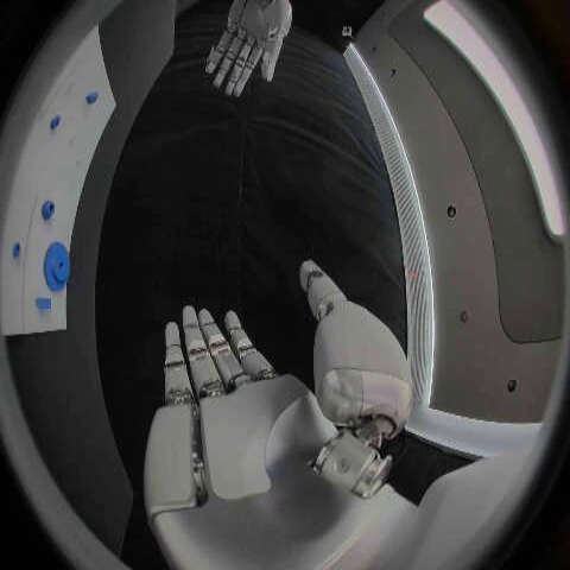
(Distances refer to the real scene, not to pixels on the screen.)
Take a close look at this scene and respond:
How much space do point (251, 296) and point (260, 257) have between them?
0.136m

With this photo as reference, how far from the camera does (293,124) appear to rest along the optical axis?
31.07 inches

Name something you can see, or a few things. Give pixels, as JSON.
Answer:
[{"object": "blue disc", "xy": [56, 265]}]

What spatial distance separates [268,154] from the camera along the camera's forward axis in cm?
71.3

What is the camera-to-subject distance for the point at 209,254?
22.98 inches

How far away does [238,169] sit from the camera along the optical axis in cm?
65.3

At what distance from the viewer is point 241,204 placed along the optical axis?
0.648m

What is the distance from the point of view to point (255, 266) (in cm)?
64.9

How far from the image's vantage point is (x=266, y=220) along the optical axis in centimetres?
68.1

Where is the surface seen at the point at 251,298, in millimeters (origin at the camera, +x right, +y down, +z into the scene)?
(-113, 42, 629)

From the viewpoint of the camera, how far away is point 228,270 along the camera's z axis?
23.91 inches

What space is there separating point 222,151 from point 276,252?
1.531 feet

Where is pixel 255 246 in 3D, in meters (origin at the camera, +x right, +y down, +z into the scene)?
(-0.099, -0.129, 0.656)
